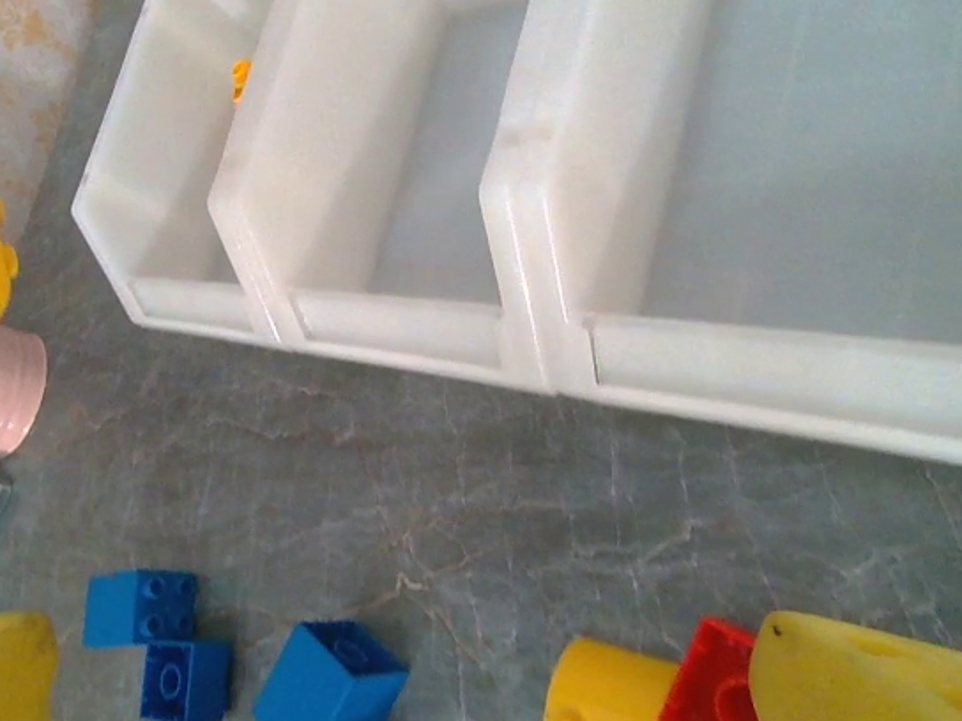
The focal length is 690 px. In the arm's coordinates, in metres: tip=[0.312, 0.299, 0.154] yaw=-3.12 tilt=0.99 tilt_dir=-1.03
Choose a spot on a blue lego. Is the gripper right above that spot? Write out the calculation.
Blue lego: pixel (335, 683)
Going straight down, the gripper lands at: (694, 643)
Gap right in the image ≈ -0.105 m
Gap up in the image ≈ -0.012 m
Image right, in the arm's axes = (cos(yaw), sin(yaw)) = (cos(-3.12), sin(-3.12)) = (-1.000, -0.022)
Image up, in the arm's axes = (-sin(yaw), cos(yaw)) = (0.022, -1.000)
Move = gap right × image right + gap up × image up = -0.105 × (-1.000, -0.022) + (-0.012) × (0.022, -1.000) = (0.105, 0.014) m
New position = tip + move = (0.312, 0.299) + (0.105, 0.014) = (0.417, 0.313) m
Length of the move = √(0.105² + 0.014²) = 0.106 m
Lined up (within 0.02 m)? 0.106 ≥ 0.02, so no
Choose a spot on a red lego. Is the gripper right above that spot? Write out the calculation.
Red lego: pixel (708, 718)
Going straight down, the gripper lands at: (694, 643)
Gap right in the image ≈ 0.007 m
Gap up in the image ≈ -0.017 m
Image right, in the arm's axes = (cos(yaw), sin(yaw)) = (cos(-3.12), sin(-3.12)) = (-1.000, -0.022)
Image up, in the arm's axes = (-sin(yaw), cos(yaw)) = (0.022, -1.000)
Move = gap right × image right + gap up × image up = 0.007 × (-1.000, -0.022) + (-0.017) × (0.022, -1.000) = (-0.007, 0.017) m
New position = tip + move = (0.312, 0.299) + (-0.007, 0.017) = (0.305, 0.316) m
Length of the move = √((-0.007)² + 0.017²) = 0.018 m
Lined up (within 0.02 m)? 0.018 < 0.02, so yes
